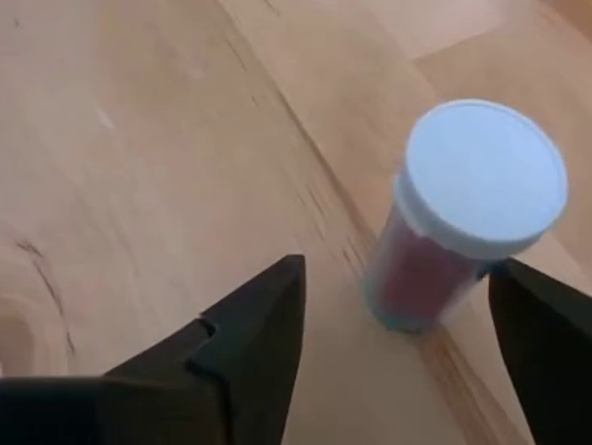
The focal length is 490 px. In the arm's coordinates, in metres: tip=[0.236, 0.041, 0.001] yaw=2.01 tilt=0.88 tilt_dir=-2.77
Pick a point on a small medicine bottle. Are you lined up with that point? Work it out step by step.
Small medicine bottle: pixel (480, 192)
Going straight down, the gripper lands at: (404, 274)
Error right in the picture: about 0.004 m
Error up in the picture: about -0.001 m
Picture right, in the arm's axes = (cos(yaw), sin(yaw)) = (cos(2.01), sin(2.01)) = (-0.425, 0.905)
Picture up, in the arm's axes = (-sin(yaw), cos(yaw)) = (-0.905, -0.425)
Move = error right * picture right + error up * picture up = 0.004 * (-0.425, 0.905) + (-0.001) * (-0.905, -0.425) = (-0.001, 0.004) m
New position = tip + move = (0.236, 0.041) + (-0.001, 0.004) = (0.235, 0.045) m
Distance to move = sqrt((-0.001)^2 + 0.004^2) = 0.004 m
Lined up (within 0.02 m)? 0.004 < 0.02, so yes
